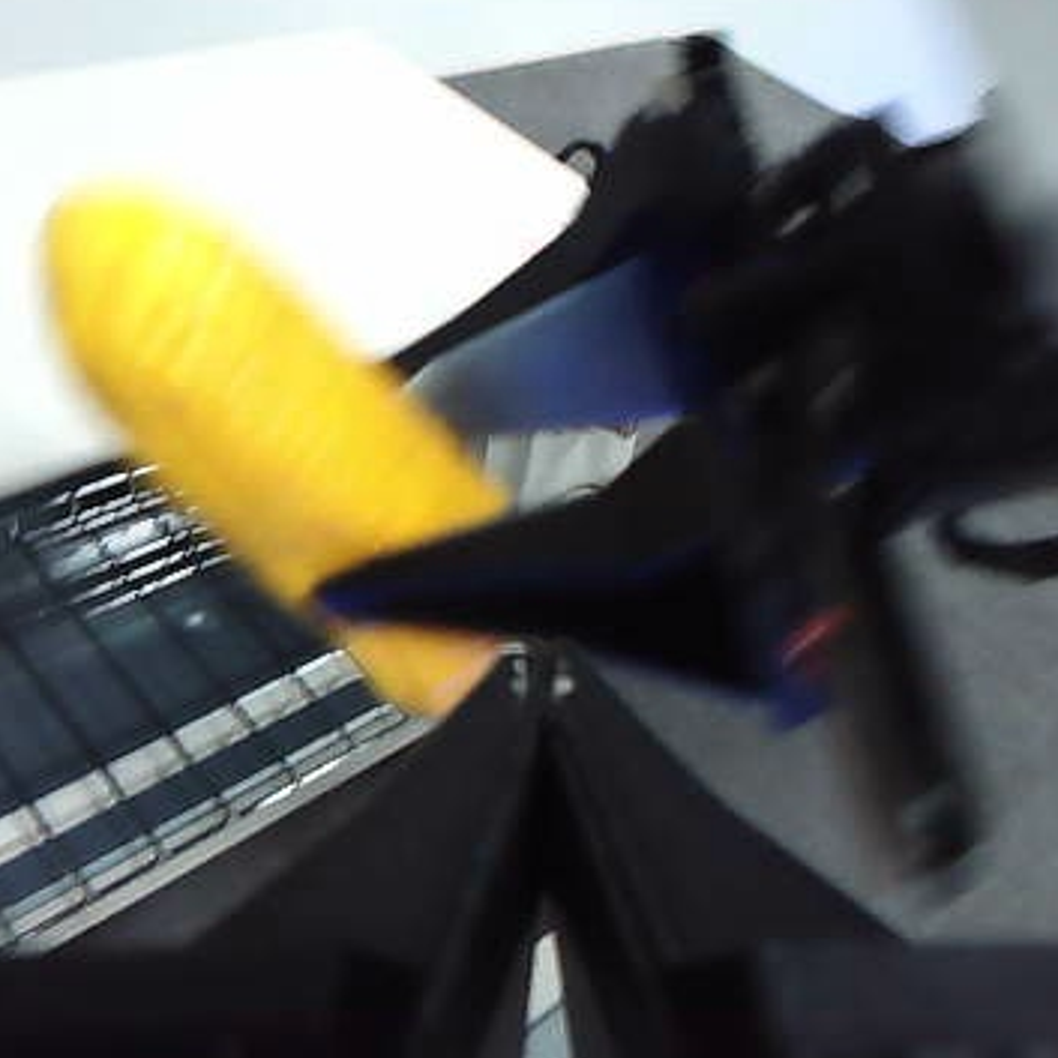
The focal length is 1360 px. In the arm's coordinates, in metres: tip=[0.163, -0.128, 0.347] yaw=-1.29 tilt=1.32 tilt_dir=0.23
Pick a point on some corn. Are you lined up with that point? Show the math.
Corn: pixel (268, 427)
Spot straight below the gripper: below the picture
Offset right in the picture ≈ -0.039 m
Offset up in the picture ≈ 0.102 m
Picture right, in the arm's axes = (cos(yaw), sin(yaw)) = (cos(-1.29), sin(-1.29)) = (0.277, -0.961)
Picture up, in the arm's axes = (-sin(yaw), cos(yaw)) = (0.961, 0.277)
Move = offset right · picture right + offset up · picture up = -0.039 · (0.277, -0.961) + 0.102 · (0.961, 0.277) = (0.087, 0.066) m
New position = tip + move = (0.163, -0.128) + (0.087, 0.066) = (0.250, -0.062) m
Length of the move = √(0.087² + 0.066²) = 0.109 m
Lined up (within 0.02 m)? 0.109 ≥ 0.02, so no
